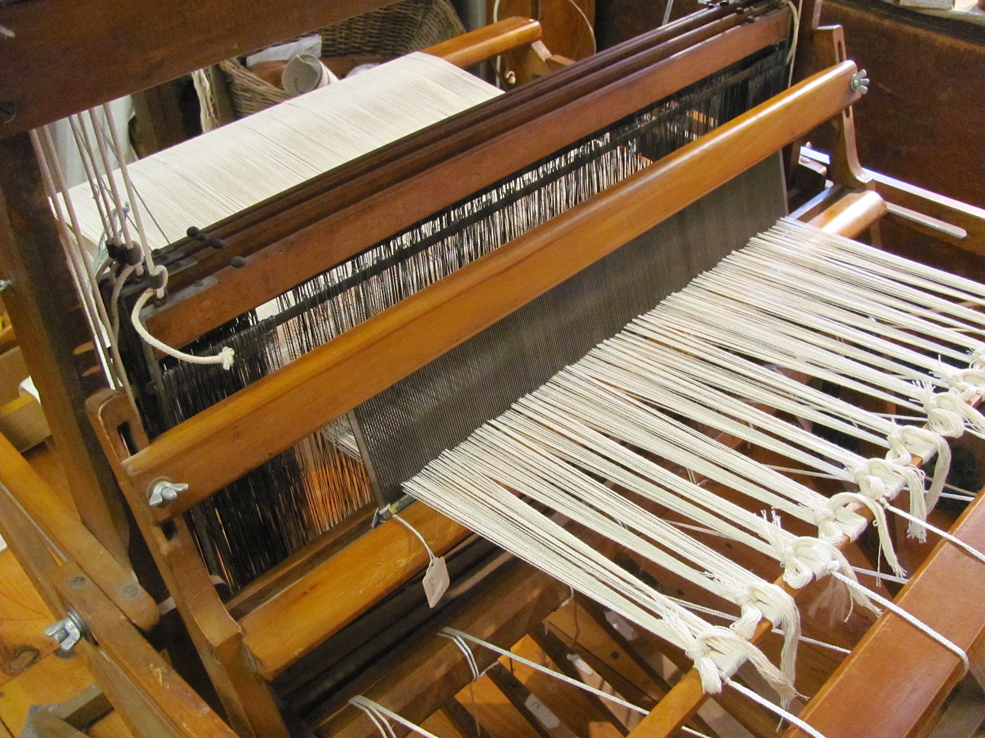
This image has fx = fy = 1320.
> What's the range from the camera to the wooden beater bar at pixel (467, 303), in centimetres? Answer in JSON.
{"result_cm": 157}
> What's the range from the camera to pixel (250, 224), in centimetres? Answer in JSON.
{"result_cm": 154}
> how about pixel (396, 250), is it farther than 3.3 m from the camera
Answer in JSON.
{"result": false}
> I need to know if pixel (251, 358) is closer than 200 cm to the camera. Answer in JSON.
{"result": true}
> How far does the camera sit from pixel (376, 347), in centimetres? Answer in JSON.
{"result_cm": 149}
